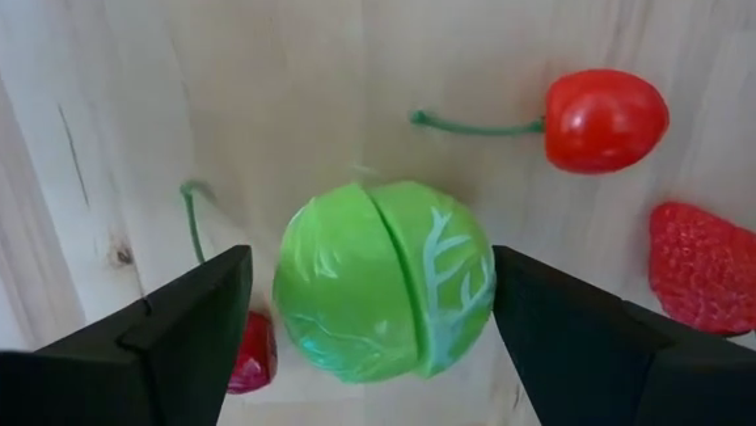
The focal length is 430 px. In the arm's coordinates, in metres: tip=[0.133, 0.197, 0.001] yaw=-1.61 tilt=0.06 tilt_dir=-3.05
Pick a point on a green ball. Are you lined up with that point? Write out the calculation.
Green ball: pixel (385, 279)
Spot straight below the gripper: (379, 268)
Gap right in the picture ≈ 0.000 m
Gap up in the picture ≈ 0.009 m, after correcting for the viewing angle (in raw pixels, the point is below the landing spot)
Picture right, in the arm's axes = (cos(yaw), sin(yaw)) = (cos(-1.61), sin(-1.61)) = (-0.039, -0.999)
Picture up, in the arm's axes = (-sin(yaw), cos(yaw)) = (0.999, -0.039)
Move = gap right * picture right + gap up * picture up = 0.000 * (-0.039, -0.999) + 0.009 * (0.999, -0.039) = (0.009, 0.000) m
Goal = tip + move = (0.133, 0.197) + (0.009, 0.000) = (0.142, 0.197) m
Length of the move = sqrt(0.009^2 + 0.000^2) = 0.009 m
Lined up (within 0.02 m)? 0.009 < 0.02, so yes
